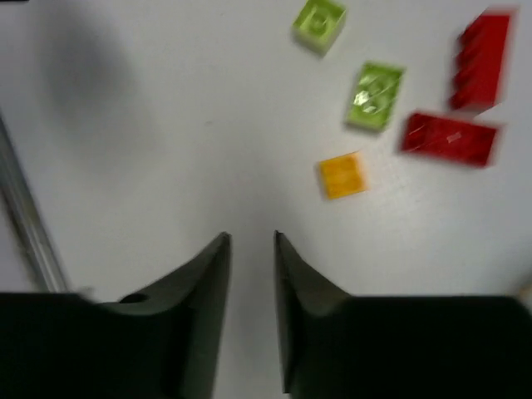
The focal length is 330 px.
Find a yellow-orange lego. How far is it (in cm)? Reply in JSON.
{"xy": [342, 176], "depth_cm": 26.1}
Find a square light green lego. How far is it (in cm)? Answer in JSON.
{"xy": [371, 104], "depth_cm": 25.4}
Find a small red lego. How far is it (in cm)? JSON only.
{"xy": [464, 141], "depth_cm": 24.3}
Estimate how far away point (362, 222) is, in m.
0.277
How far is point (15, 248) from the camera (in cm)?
34.2
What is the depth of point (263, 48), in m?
0.287
